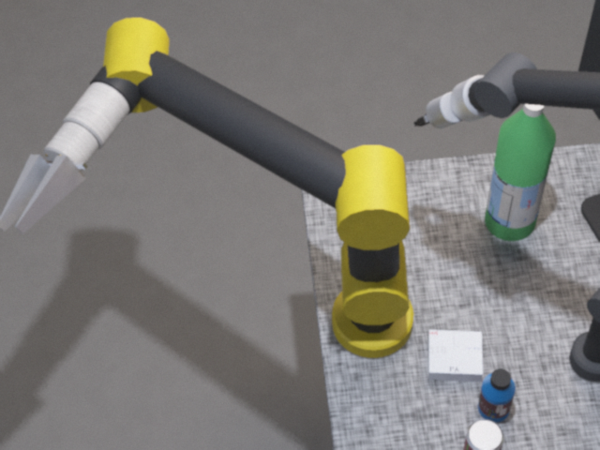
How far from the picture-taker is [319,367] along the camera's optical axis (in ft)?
8.871

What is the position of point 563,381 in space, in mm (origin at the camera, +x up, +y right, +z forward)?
(-246, 415, 1899)

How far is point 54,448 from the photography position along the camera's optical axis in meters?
2.610

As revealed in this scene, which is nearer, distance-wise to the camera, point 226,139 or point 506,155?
point 226,139

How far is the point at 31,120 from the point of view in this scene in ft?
10.286

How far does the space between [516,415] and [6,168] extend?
1.658 m

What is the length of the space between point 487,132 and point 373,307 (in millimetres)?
1356

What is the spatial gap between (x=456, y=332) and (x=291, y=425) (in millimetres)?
798

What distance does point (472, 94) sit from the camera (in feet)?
5.189

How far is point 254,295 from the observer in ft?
9.237

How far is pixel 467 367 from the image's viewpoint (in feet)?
6.189

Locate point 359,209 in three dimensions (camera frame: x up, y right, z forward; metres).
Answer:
(0.021, 0.080, 1.612)

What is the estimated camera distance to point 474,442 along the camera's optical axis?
170.0 centimetres

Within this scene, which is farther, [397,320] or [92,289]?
[92,289]

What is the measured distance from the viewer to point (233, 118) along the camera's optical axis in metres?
1.745

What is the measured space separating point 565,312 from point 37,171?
0.871m

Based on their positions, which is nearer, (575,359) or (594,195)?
(575,359)

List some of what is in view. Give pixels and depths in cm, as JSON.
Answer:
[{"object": "box", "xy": [455, 355], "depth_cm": 189.9}]
